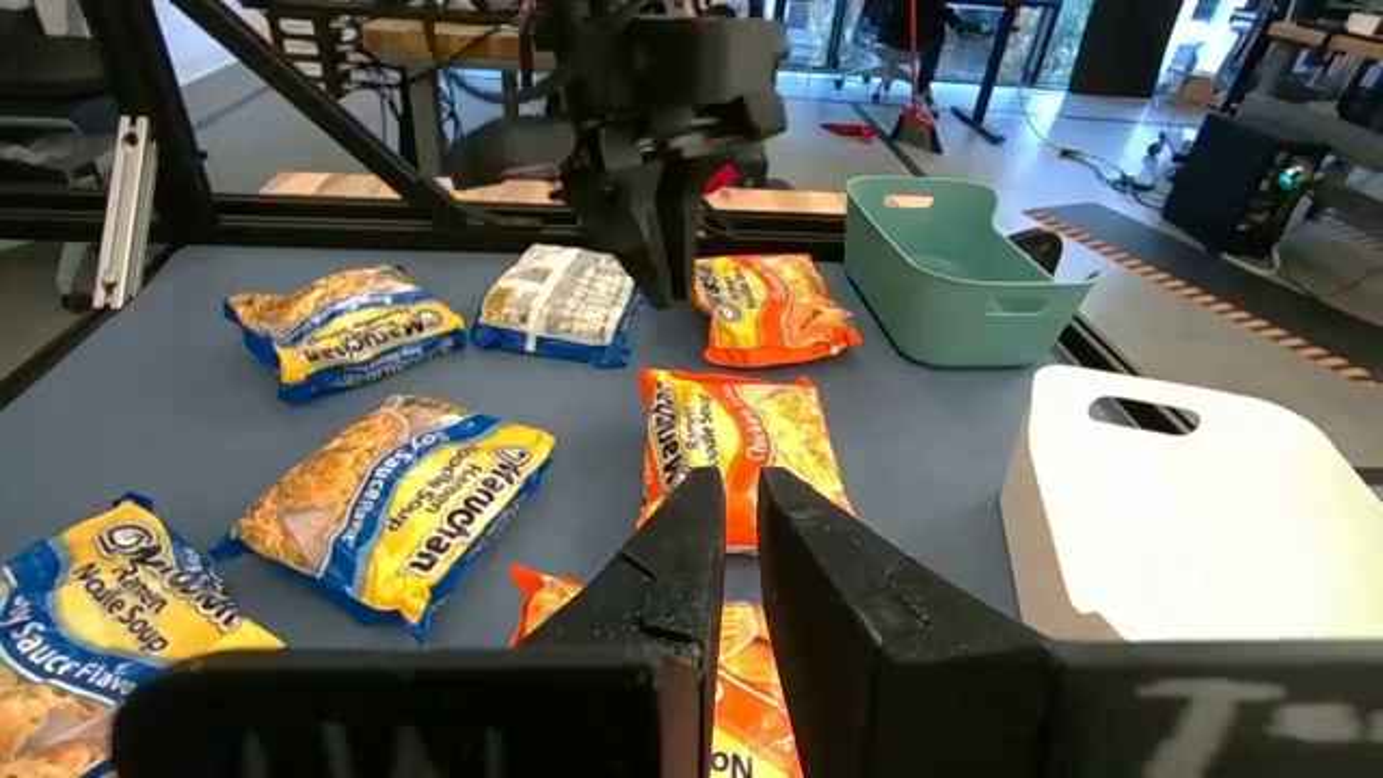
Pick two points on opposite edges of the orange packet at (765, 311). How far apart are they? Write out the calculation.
Real size ≈ 10.5 cm
Edge pixels: (705, 311), (848, 311)
Size in the image = 848 − 705 = 143 px
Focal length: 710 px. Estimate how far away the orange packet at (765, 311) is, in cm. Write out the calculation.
Distance = focal length × real size ÷ size in the image = 710 × 10.5 ÷ 143 = 52.1 cm
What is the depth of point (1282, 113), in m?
3.005
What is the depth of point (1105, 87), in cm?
440.0
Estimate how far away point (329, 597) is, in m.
0.319
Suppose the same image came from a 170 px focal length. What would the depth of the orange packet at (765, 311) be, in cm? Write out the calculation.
Distance = focal length × real size ÷ size in the image = 170 × 10.5 ÷ 143 = 12.5 cm
